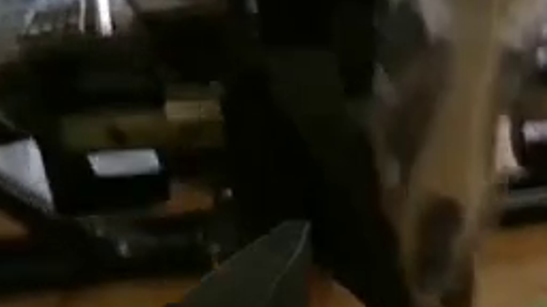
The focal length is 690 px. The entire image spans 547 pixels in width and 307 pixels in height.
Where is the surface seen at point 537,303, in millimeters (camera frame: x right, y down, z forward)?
(178, 102, 447)

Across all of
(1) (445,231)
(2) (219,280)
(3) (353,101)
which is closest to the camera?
(2) (219,280)

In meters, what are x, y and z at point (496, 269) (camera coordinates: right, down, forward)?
(0.165, 0.086, 0.495)

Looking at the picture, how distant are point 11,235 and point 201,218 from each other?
16.4cm

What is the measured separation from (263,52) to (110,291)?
0.40 meters

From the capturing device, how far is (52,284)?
22.52 inches

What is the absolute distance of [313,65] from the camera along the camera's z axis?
0.606ft

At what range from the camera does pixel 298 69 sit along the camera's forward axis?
0.602 ft

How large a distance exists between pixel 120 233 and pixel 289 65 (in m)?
0.42

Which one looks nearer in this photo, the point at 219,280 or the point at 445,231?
the point at 219,280

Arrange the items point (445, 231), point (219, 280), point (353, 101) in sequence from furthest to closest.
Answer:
point (353, 101) > point (445, 231) > point (219, 280)

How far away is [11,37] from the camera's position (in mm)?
1156

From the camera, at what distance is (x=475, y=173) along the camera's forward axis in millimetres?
107

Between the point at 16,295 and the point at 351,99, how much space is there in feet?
1.51

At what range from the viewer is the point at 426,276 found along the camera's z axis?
13.0 cm

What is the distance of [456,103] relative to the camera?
9.8 cm

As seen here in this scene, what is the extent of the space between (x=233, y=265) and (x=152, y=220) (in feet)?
1.77

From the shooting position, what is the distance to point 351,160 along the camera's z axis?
0.17 metres

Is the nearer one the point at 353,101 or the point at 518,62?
the point at 518,62

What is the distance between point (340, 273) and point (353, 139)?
3.3 cm

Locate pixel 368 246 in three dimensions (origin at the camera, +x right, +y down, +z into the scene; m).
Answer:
(0.021, 0.020, 0.149)

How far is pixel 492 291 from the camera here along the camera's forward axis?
0.47m

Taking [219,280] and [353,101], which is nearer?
[219,280]
